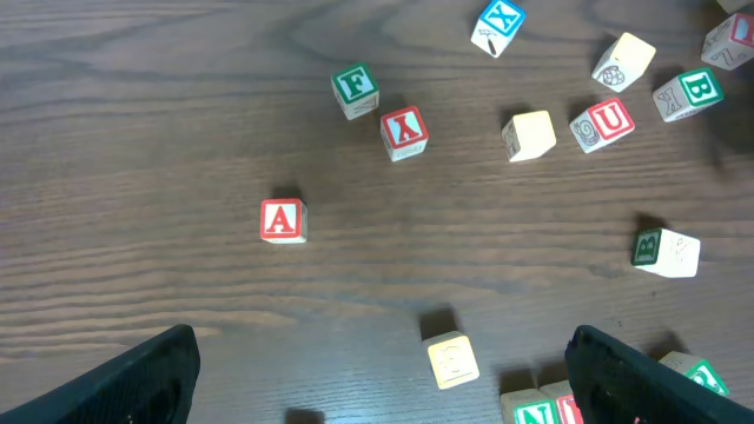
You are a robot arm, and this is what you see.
If the photo were a map with north at the top, would the yellow-faced cube at pixel [449, 346] be south of the green-faced cube at pixel [355, 84]?
A: no B: yes
B
If the yellow-faced cube at pixel [449, 346] is struck on the side facing toward the red-lettered cube at pixel [284, 223], which way does it get knocked from the camera's view, left or right?
A: left B: right
B
In the camera image, the red-lettered cube at pixel [284, 223] is absent from which side of the yellow-faced cube at pixel [449, 346]: left or right?
A: right B: left
A
